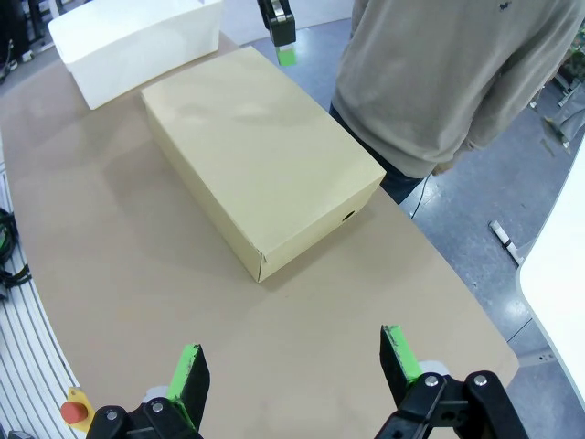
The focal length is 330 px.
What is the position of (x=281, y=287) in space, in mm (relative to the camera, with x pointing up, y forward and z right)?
(-79, 454, -6)

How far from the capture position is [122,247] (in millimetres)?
476

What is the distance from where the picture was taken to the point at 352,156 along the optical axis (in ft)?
1.322

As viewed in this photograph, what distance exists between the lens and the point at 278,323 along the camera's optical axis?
1.429 ft

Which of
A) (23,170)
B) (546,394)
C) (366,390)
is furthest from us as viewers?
(546,394)

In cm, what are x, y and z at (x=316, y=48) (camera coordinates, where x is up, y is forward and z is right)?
(115.3, 190.8, 19.9)

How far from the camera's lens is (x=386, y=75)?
49.2 centimetres

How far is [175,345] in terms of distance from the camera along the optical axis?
0.423m

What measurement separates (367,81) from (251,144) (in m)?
0.272

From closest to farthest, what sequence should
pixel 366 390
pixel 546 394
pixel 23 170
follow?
pixel 366 390 → pixel 23 170 → pixel 546 394

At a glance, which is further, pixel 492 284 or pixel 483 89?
pixel 492 284

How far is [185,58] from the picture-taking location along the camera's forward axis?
584mm

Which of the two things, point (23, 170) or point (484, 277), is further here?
point (484, 277)

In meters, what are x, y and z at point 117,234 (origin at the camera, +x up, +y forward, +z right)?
(-0.007, 0.484, -0.266)

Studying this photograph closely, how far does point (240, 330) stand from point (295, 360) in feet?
0.274

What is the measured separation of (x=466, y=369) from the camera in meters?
0.402

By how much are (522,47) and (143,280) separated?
63.2 centimetres

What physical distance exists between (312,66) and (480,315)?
1.800m

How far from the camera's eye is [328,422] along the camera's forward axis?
15.13 inches

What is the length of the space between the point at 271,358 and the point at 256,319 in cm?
5.5

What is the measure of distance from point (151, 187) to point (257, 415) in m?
0.381

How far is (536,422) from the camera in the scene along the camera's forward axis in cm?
105.9

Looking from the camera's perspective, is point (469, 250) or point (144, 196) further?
point (469, 250)
